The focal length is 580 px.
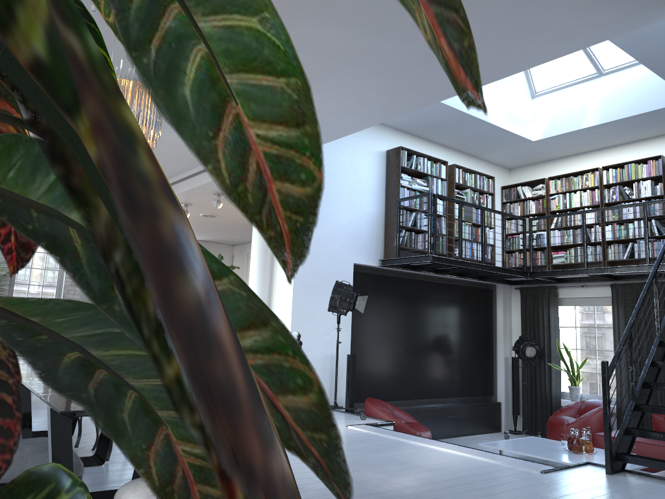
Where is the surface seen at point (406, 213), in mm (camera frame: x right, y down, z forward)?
(1053, -185, 8220)

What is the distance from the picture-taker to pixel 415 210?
27.4 feet

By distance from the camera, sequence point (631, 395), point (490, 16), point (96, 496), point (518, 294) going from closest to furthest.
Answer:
point (96, 496), point (490, 16), point (631, 395), point (518, 294)

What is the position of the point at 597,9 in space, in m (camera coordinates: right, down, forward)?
(1.89, -1.55, 4.11)

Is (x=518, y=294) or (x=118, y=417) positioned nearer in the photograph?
(x=118, y=417)

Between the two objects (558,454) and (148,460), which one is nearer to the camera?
(148,460)

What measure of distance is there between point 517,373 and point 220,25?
963 centimetres

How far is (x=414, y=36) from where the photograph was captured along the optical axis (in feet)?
15.1

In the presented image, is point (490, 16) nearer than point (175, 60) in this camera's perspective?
No

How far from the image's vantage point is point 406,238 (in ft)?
26.8

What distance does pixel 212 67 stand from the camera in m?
0.85

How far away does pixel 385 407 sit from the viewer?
703 cm

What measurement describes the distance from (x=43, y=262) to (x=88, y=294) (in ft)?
42.3

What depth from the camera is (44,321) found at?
82cm

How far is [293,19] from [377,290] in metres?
4.61

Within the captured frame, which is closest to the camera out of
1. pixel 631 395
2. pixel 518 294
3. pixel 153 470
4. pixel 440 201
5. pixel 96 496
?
pixel 153 470

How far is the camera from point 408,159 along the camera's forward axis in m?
8.43

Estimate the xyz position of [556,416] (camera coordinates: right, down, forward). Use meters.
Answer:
(3.29, 2.78, 8.43)

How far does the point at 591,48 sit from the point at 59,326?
8520mm

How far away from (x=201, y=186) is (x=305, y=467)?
5.28 metres

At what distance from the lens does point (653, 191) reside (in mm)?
8141

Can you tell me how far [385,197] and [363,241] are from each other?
0.79 metres

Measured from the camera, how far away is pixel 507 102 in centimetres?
857
